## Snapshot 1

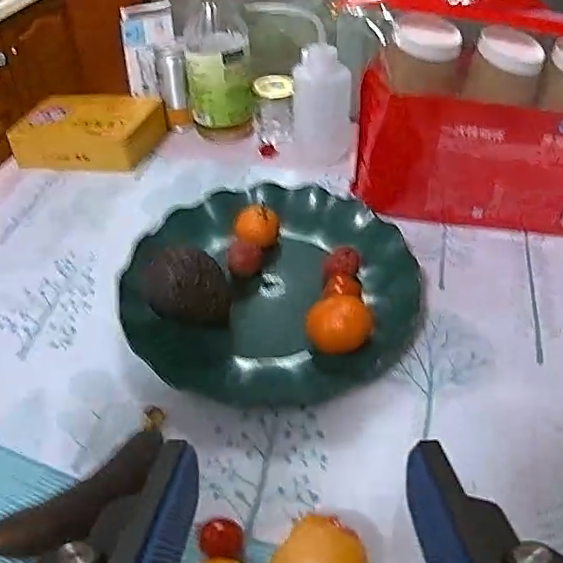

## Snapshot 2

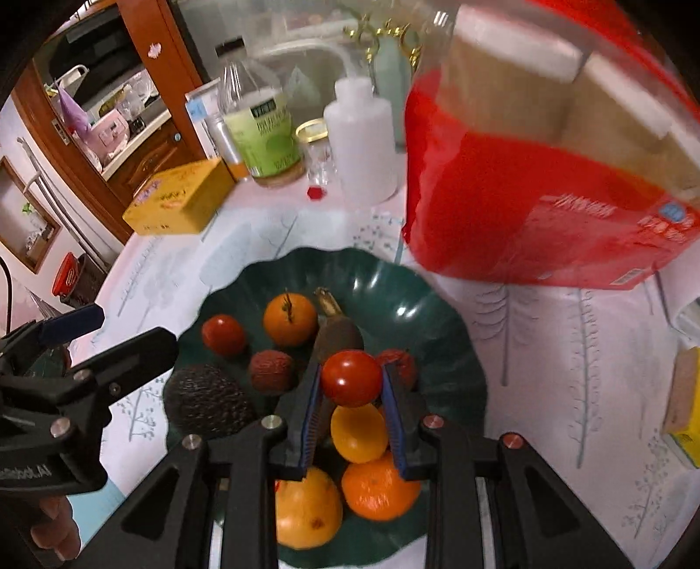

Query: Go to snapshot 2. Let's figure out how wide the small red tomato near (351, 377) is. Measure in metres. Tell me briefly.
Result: Looks like 0.026 metres.
